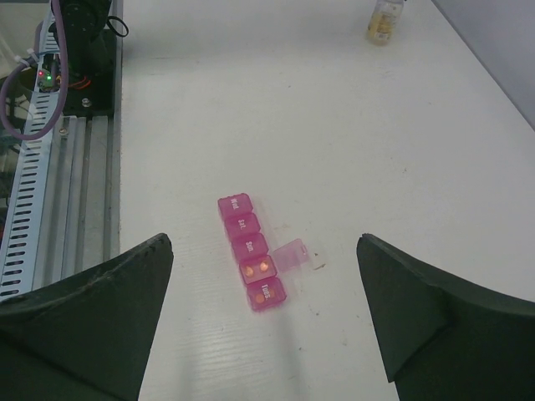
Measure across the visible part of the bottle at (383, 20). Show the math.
Real span ≈ 4.6 cm
Edges: (372, 16), (394, 24)
Span in the image = √((394 − 372)² + (24 − 16)²) = 23 px
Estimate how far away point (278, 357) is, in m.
0.342
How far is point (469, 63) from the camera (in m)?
0.663
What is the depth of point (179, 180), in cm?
43.4
